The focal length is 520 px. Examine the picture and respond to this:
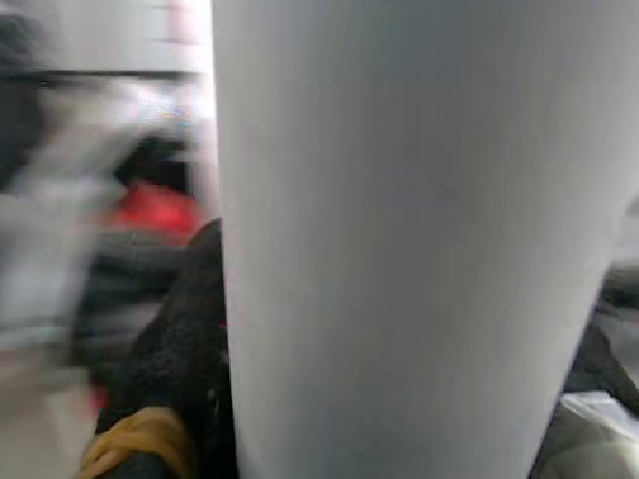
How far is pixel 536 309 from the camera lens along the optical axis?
0.055 metres

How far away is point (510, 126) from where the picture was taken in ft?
0.179

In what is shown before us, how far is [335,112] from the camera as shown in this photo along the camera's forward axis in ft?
0.176

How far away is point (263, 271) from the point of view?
6.0 cm

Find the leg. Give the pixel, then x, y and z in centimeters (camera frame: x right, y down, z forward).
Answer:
[427,226], at (1.1, -0.1, 5.3)

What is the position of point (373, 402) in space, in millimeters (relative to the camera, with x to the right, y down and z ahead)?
(6, 19, 60)

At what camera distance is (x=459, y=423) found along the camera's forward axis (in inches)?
2.40

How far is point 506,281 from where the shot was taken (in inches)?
2.11

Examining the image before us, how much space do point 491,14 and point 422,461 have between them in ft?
0.182

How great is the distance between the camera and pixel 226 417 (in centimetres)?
6.6

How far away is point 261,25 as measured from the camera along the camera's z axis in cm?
5.3

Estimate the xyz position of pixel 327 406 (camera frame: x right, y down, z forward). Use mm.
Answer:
(1, 20, 62)

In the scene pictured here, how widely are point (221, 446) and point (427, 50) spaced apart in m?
0.055

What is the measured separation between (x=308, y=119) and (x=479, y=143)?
18 mm
